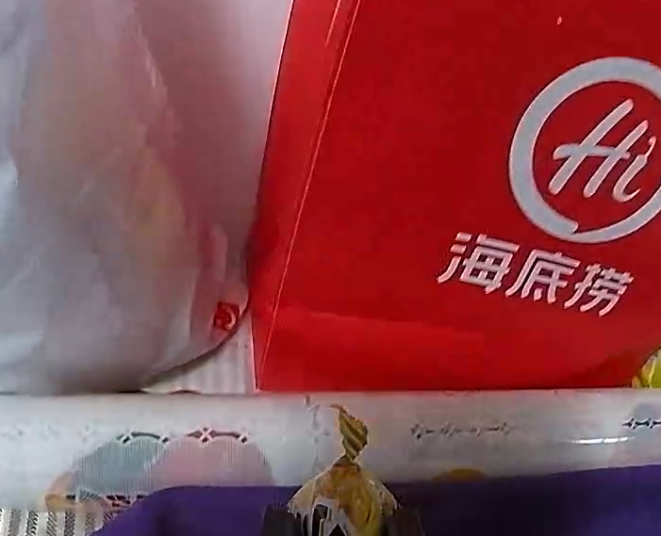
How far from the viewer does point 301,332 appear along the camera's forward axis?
0.25 metres

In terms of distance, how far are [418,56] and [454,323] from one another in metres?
0.13

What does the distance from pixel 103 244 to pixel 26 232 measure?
32 millimetres

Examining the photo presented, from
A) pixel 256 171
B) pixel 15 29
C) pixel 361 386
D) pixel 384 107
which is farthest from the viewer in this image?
pixel 256 171

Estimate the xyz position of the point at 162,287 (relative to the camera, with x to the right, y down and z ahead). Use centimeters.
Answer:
(-6.5, 0.6, 22.1)

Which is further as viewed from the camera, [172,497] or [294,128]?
[294,128]

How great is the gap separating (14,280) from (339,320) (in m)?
0.14

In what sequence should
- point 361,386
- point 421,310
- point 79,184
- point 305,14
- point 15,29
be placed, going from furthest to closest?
point 361,386, point 421,310, point 305,14, point 79,184, point 15,29

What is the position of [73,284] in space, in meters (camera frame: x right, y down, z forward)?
(-0.085, 0.003, 0.179)

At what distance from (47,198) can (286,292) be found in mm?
109

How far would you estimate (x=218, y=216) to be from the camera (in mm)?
309

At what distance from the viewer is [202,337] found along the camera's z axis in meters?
0.26

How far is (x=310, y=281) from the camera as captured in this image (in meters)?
0.23

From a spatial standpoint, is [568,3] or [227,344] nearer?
[568,3]

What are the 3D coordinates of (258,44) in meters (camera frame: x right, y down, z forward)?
(-0.034, -0.110, 0.267)

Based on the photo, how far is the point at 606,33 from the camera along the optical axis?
0.568 feet

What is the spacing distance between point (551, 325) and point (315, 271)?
118 mm

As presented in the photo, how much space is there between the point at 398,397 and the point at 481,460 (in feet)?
0.14

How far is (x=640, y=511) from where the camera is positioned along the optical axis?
243 millimetres

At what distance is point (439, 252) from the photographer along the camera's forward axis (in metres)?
0.23

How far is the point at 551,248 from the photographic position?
23.5cm

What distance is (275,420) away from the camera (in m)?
0.20

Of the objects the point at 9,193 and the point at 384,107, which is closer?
the point at 9,193
